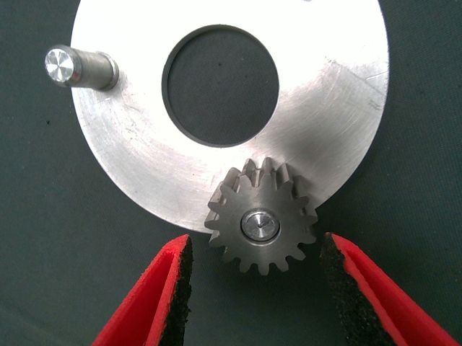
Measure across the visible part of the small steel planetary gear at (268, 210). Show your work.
Actual span ≈ 3.7 cm
Edge pixels: (238, 257), (291, 176)
Span in pixels = √((291 − 238)² + (257 − 176)²) = 97 px
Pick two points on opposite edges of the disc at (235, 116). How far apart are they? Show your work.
Actual span ≈ 13.3 cm
Edge pixels: (78, 116), (380, 116)
Span in pixels = 380 − 78 = 302 px
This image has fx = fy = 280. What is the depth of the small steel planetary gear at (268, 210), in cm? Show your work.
Depth = focal length × actual span / span in pixels = 280 × 3.7 / 97 = 10.7 cm
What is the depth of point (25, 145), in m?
0.142
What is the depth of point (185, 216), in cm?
13.6
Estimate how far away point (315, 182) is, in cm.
12.4
